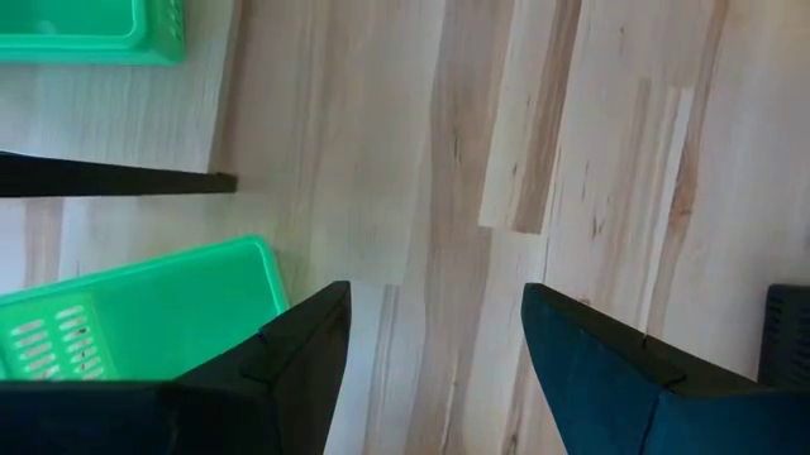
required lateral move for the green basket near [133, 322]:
left
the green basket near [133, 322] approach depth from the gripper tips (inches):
5.2
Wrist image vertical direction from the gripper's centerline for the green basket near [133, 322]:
down
